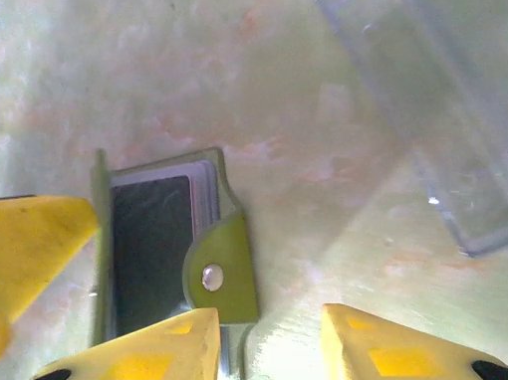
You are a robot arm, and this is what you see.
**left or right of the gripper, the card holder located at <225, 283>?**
Left.

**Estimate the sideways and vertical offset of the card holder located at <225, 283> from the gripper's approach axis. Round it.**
Left: 0.02 m, down: 0.03 m.

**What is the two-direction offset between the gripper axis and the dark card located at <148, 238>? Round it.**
Left: 0.06 m, down: 0.04 m.

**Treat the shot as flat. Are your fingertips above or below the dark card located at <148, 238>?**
Below.

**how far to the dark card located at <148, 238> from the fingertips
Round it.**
0.12 m.

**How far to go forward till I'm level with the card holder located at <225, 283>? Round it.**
0.05 m.

